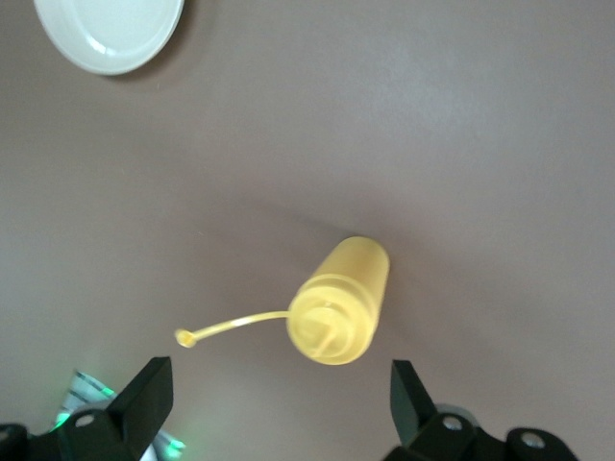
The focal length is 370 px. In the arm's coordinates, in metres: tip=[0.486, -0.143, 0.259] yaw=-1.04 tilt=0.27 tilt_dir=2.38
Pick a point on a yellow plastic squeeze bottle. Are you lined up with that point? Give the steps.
Yellow plastic squeeze bottle: pixel (332, 316)
Where the gripper would land: (328, 293)
Error right in the image ~ 0.003 m
Error up in the image ~ -0.015 m
Image right, in the arm's axes = (cos(yaw), sin(yaw)) = (cos(-1.04), sin(-1.04)) = (0.506, -0.862)
Image up, in the arm's axes = (-sin(yaw), cos(yaw)) = (0.862, 0.506)
Move = error right * image right + error up * image up = 0.003 * (0.506, -0.862) + (-0.015) * (0.862, 0.506) = (-0.011, -0.010) m
Goal = tip + move = (0.486, -0.143) + (-0.011, -0.010) = (0.475, -0.153) m
Length of the move = sqrt((-0.011)**2 + (-0.010)**2) = 0.015 m
Lined up (within 0.02 m)? 0.015 < 0.02, so yes
